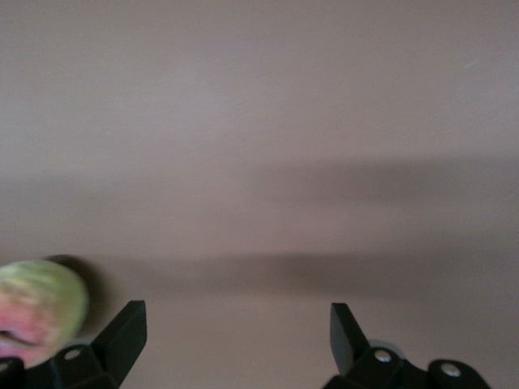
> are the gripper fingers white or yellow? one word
Black
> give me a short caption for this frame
Round fruit beside an open gripper
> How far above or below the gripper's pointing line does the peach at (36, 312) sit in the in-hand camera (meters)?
0.032 m down
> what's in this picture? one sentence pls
A black two-fingered gripper is open over a plain, pale surface, with a rounded green and pink fruit-like object partly in view at the left edge.
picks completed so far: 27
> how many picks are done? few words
27 picks
